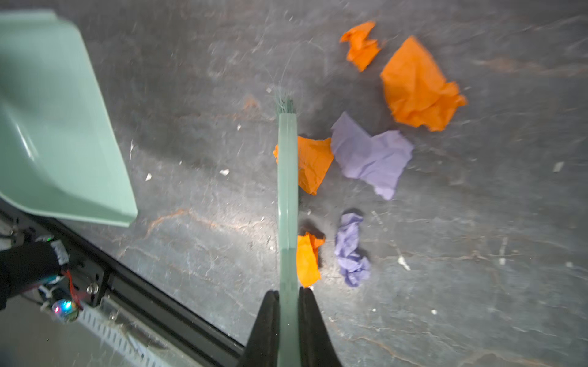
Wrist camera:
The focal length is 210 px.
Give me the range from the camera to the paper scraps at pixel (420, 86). Around 17.9 cm.
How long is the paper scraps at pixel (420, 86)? It comes to about 7.8 cm.
